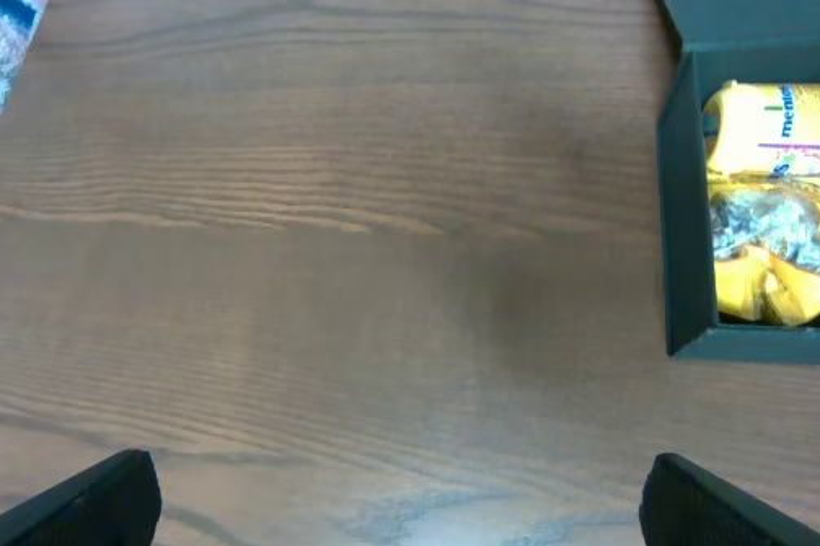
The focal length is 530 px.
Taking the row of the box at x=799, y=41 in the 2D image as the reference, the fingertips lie below it.
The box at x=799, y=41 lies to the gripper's right.
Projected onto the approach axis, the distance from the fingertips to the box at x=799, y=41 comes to 278 millimeters.
